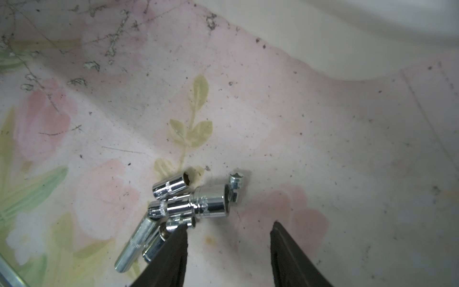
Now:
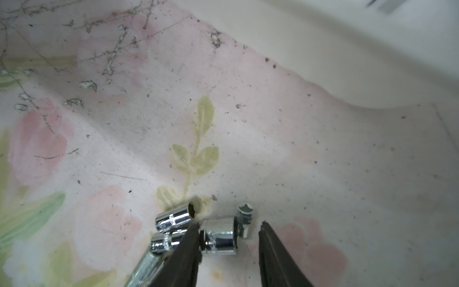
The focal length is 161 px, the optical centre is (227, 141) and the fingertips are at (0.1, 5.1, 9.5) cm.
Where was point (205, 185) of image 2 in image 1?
[200, 157]
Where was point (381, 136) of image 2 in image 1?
[359, 108]
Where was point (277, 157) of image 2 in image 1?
[265, 130]
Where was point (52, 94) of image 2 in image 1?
[57, 75]
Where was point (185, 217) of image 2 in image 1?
[180, 184]
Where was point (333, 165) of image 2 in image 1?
[316, 136]
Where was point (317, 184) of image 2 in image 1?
[302, 153]
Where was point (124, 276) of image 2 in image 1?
[122, 243]
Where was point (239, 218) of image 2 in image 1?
[230, 186]
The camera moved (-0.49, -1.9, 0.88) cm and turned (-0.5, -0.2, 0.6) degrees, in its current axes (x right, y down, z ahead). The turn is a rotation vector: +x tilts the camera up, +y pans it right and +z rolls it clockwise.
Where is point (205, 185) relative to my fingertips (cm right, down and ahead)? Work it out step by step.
Match in image 1: (200, 157)
Lens distortion: small
With the camera's turn undone = (200, 157) rotated by (0.5, 0.2, -0.6) degrees = (201, 156)
Parallax in y = 156 - 185 = -29 px
Pixels from centre = 156 - 141 = 15 px
Depth = (focal length × move down - pixels from centre × move ahead) / parallax = (161 × (-1.9) - 15 × 0.88) / (-29) = (-305.9 - 13.2) / (-29) = -319.1 / (-29) = 11.0 cm
Right of the camera ≈ -1.4 cm
Down from the camera ≈ 2.8 cm
Offset = (right, down, depth) - fingertips = (-1.4, 2.8, 11.0) - (0.1, 5.1, 9.5) = (-1.5, -2.3, 1.5) cm
Would the fingertips close on that exact spot? no
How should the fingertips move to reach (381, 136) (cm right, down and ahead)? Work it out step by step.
Match in image 1: (359, 108)
Lens distortion: small
With the camera's turn undone = (359, 108) rotated by (0.5, 0.2, -0.6) degrees = (360, 105)
Parallax in y = 105 - 136 = -31 px
Pixels from centre = 105 - 141 = -36 px
Depth = (focal length × move down - pixels from centre × move ahead) / parallax = (161 × (-1.9) - (-36) × 0.88) / (-31) = (-305.9 - (-31.68)) / (-31) = -274.22 / (-31) = 8.8 cm
Right of the camera = (x - centre x) × depth / focal length = (381 - 227) × 8.8 / 161 = 8.4 cm
Down from the camera = (y - centre y) × depth / focal length = (136 - 141) × 8.8 / 161 = -0.3 cm
Offset = (right, down, depth) - fingertips = (8.4, -0.3, 8.8) - (0.1, 5.1, 9.5) = (8.3, -5.4, -0.7) cm
Would the fingertips close on that exact spot? no
